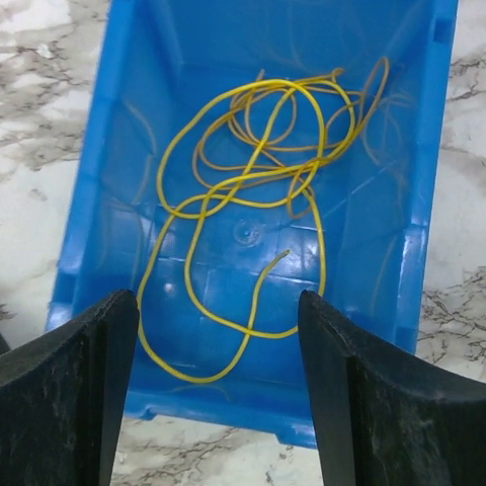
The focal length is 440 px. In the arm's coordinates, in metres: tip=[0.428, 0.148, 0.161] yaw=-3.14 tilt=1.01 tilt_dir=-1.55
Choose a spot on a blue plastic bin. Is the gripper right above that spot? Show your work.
Blue plastic bin: pixel (188, 48)
Going straight down, the gripper lands at: (231, 302)
Error right in the image ≈ -0.025 m
Error up in the image ≈ 0.161 m
Image right, in the arm's axes = (cos(yaw), sin(yaw)) = (cos(-3.14), sin(-3.14)) = (-1.000, -0.002)
Image up, in the arm's axes = (-sin(yaw), cos(yaw)) = (0.002, -1.000)
Move = error right × image right + error up × image up = -0.025 × (-1.000, -0.002) + 0.161 × (0.002, -1.000) = (0.025, -0.161) m
New position = tip + move = (0.428, 0.148) + (0.025, -0.161) = (0.453, -0.013) m
Length of the move = √(0.025² + (-0.161)²) = 0.163 m
Lined up (within 0.02 m)? 0.163 ≥ 0.02, so no
